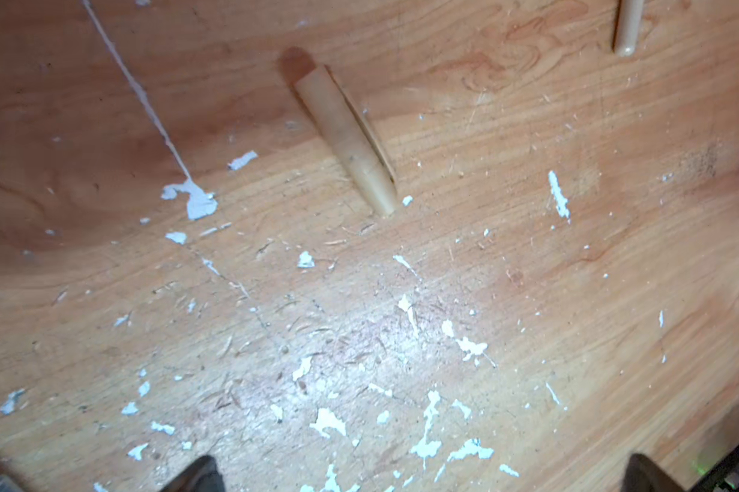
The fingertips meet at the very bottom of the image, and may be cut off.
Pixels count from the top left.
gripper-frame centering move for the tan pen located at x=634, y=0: Right by 11.4 centimetres, up by 10.1 centimetres.
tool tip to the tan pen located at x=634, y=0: 23.5 centimetres.
